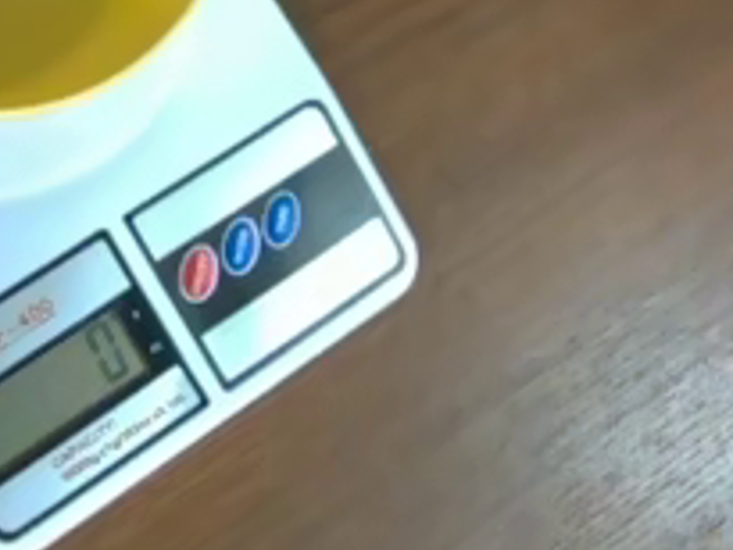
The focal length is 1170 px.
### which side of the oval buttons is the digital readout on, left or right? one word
Left

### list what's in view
A white digital scale with part of a yellow and white round container on it, on a brown wooden surface.

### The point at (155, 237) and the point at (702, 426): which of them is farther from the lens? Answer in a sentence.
I'd go with the point at (702, 426).

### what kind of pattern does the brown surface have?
wood grain

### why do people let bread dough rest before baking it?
Resting gives the yeast time to make gas so the dough rises and the bread comes out lighter.

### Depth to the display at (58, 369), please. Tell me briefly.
Somewhere near 11.7 in.

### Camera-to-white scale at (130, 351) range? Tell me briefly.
12.0 in.

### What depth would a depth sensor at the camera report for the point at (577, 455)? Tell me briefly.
Roughly 15.0 in from the viewpoint.

